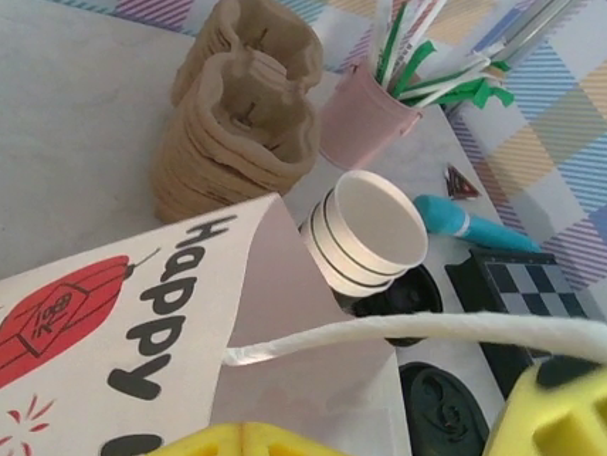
shallower of point (x=146, y=161) and point (x=351, y=249):
Point (x=351, y=249)
depth at point (x=322, y=245):
424mm
point (x=146, y=161) ↔ point (x=576, y=30) distance:
685mm
shallower of point (x=36, y=254) and point (x=576, y=30):
Point (x=36, y=254)
point (x=36, y=254) to point (x=165, y=29) straight line:
364mm
distance from camera to point (x=328, y=223):
418mm
distance from camera to point (x=165, y=29):
662mm
